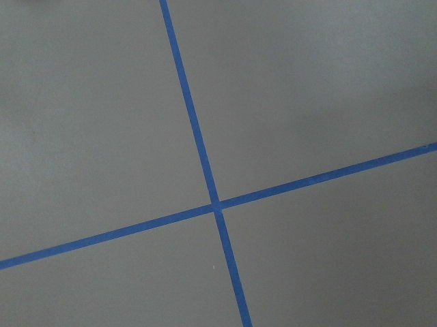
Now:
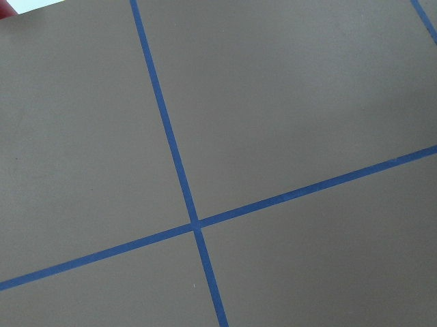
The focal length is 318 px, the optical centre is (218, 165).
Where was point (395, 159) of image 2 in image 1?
[426, 146]
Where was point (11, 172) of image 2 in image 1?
[29, 146]
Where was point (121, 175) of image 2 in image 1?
[141, 153]
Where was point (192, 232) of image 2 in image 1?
[212, 213]
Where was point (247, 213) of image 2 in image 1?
[270, 196]
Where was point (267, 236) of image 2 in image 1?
[290, 220]
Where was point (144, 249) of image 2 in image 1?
[163, 229]
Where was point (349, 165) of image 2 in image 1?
[378, 150]
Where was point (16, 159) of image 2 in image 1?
[33, 132]
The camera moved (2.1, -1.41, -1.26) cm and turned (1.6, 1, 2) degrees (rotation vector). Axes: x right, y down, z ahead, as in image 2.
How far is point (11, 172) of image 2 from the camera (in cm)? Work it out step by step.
Same point in image 1: (29, 146)
Lens distortion: small
With the camera's turn undone = (29, 146) rotated by (-1.6, -1, -2) degrees = (21, 162)
Disparity in x = 21 - 11 = 10 px
Pixels from centre = 21 - 218 = -197 px
Depth = (focal length * move right - pixels from centre * move ahead) / disparity = (318 * 2.1 - (-197) * (-1.26)) / 10 = (667.8 - 248.22) / 10 = 419.58 / 10 = 42.0 cm
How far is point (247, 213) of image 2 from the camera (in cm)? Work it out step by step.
Same point in image 1: (270, 196)
Lens distortion: small
With the camera's turn undone = (270, 196) rotated by (-1.6, -1, -2) degrees = (266, 203)
Disparity in x = 266 - 247 = 19 px
Pixels from centre = 266 - 218 = 48 px
Depth = (focal length * move right - pixels from centre * move ahead) / disparity = (318 * 2.1 - 48 * (-1.26)) / 19 = (667.8 - (-60.48)) / 19 = 728.28 / 19 = 38.3 cm
